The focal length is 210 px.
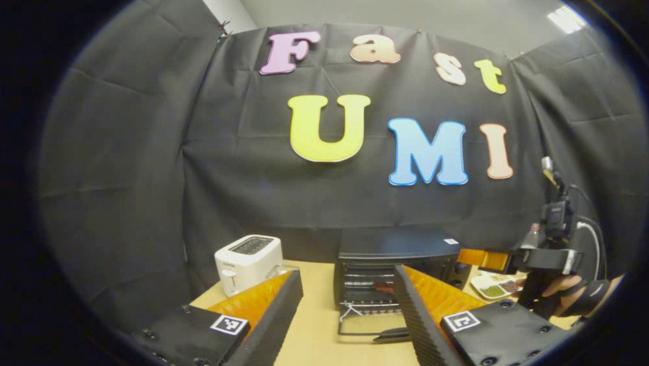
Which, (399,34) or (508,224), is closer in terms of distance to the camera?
(508,224)

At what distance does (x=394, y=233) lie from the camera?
633mm

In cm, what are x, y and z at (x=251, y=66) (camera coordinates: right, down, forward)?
(-40.9, -69.9, 89.5)

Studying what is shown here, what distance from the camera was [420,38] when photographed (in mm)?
855

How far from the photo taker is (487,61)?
2.651 feet

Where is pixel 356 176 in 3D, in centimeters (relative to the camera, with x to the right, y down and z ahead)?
(12.9, -3.1, 83.7)

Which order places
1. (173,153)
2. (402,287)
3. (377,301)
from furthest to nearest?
(173,153) > (377,301) > (402,287)

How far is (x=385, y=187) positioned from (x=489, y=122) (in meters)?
0.743

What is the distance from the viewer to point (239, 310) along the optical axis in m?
0.085

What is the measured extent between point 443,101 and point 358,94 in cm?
43.7

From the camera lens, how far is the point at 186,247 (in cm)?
81.4

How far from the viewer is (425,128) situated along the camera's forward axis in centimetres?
83.1

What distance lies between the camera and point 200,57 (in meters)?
0.792

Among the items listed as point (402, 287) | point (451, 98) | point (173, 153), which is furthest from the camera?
point (451, 98)

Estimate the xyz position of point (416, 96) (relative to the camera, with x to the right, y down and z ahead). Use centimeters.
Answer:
(43.4, -47.4, 84.1)

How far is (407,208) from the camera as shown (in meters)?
0.820

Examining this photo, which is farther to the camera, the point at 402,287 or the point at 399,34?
the point at 399,34

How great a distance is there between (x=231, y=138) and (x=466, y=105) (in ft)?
3.887

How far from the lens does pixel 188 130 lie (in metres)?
0.833

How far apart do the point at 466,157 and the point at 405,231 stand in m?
0.540

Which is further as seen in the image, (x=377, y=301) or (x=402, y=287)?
(x=377, y=301)

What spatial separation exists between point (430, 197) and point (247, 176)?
801 mm

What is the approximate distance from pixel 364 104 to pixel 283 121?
0.373 m
